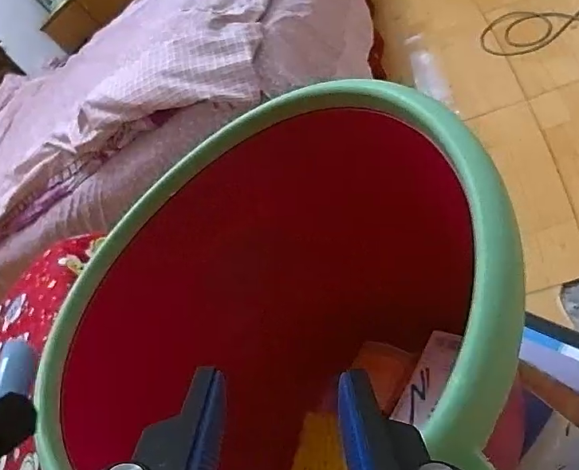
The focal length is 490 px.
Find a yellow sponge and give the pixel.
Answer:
(317, 463)

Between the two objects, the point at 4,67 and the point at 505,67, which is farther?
the point at 4,67

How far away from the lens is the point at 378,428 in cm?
9.1

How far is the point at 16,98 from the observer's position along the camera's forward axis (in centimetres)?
233.7

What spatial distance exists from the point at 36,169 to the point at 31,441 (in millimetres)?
846

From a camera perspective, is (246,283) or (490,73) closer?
(246,283)

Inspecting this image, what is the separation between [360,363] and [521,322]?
0.251 metres

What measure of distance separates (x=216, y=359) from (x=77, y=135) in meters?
0.674

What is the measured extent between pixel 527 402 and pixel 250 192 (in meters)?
0.258

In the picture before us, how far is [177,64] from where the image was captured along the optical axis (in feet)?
2.352

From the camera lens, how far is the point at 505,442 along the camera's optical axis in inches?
11.90

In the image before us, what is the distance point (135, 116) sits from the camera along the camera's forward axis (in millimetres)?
769

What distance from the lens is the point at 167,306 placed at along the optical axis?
312 mm

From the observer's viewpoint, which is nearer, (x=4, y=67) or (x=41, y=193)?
(x=41, y=193)

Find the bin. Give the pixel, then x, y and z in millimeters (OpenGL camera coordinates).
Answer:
(497, 220), at (68, 5, -152)

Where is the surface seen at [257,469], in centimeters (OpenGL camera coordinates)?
(-2.4, -17.3, -33.4)

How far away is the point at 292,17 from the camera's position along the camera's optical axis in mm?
859

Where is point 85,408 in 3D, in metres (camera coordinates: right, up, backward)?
(-0.112, -0.094, -0.242)

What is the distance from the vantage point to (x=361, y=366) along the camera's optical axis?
0.382 metres
